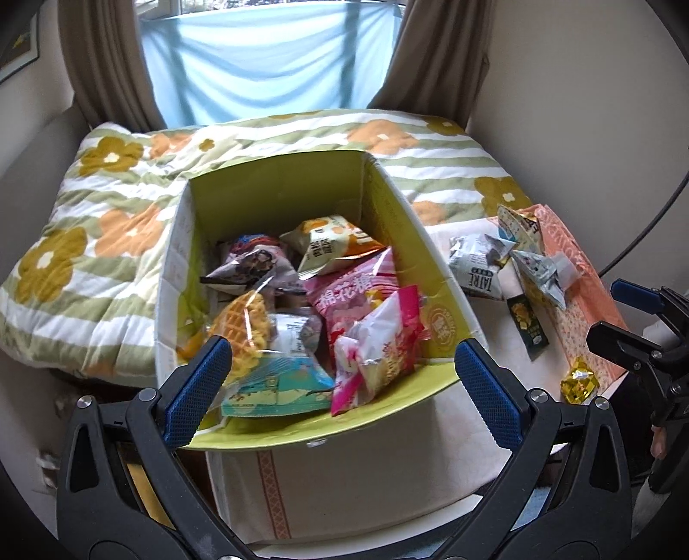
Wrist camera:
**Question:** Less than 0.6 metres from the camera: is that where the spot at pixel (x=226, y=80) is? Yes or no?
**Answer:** No.

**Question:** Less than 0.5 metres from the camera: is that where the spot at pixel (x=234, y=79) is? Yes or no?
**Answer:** No.

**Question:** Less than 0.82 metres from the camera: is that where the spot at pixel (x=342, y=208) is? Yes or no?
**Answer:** Yes.

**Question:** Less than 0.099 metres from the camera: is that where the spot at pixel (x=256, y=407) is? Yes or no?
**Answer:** No.

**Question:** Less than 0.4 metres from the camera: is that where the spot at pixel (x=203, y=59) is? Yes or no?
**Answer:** No.

